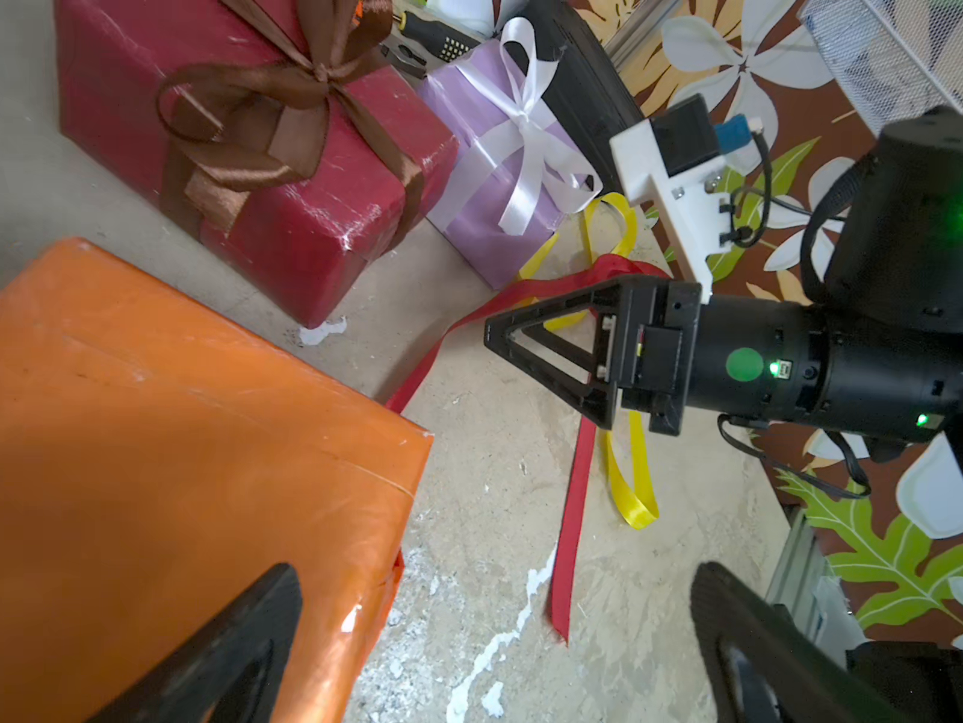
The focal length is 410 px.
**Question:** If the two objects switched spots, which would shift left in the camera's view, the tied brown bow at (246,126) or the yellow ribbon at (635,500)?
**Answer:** the yellow ribbon

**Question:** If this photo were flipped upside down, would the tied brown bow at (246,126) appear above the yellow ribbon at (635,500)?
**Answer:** no

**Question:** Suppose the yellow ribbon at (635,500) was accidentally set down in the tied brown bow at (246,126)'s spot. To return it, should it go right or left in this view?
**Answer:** right

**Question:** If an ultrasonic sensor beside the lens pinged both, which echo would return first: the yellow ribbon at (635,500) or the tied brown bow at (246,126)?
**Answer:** the tied brown bow

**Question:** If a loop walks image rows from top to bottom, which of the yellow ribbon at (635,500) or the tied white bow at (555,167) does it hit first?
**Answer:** the tied white bow

